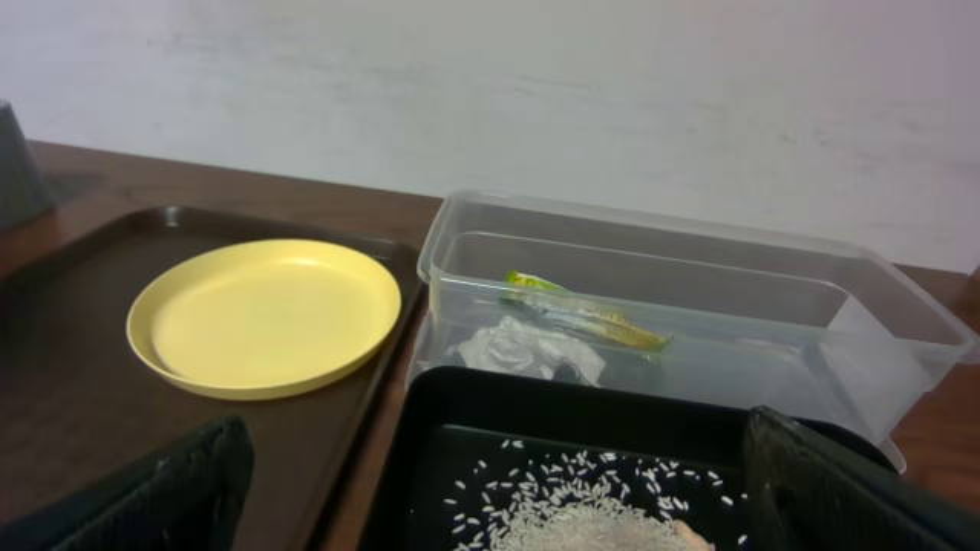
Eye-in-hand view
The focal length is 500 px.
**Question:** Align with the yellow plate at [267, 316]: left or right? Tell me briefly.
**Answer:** Going by the photo, left.

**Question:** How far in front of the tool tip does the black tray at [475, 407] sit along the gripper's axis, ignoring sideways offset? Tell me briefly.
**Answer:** Approximately 17.1 cm.

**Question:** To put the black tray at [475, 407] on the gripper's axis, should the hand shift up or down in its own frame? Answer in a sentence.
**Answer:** In the tool frame, pointing straight at the black tray at [475, 407] requires the gripper to move down.

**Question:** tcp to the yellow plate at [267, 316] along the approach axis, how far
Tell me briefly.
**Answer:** About 25.7 cm.

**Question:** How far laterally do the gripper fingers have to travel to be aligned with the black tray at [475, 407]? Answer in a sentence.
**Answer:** It's 0.7 cm to the left.

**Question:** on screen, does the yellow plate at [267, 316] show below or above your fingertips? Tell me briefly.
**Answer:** In the 2D image, the yellow plate at [267, 316] is above the fingertips.

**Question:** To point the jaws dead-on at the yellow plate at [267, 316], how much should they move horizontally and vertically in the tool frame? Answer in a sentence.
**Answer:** Move 16.8 cm to the left and 11.5 cm down.

